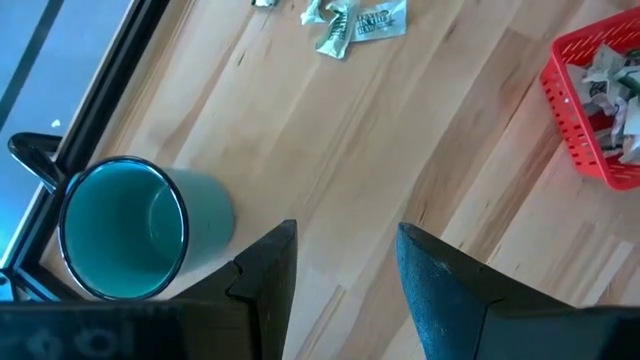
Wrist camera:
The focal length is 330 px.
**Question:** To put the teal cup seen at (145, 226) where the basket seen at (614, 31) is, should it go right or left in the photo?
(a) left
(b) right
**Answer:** b

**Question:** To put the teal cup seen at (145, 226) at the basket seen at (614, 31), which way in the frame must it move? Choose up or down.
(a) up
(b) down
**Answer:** a

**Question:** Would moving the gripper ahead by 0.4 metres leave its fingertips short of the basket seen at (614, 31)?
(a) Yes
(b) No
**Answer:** b

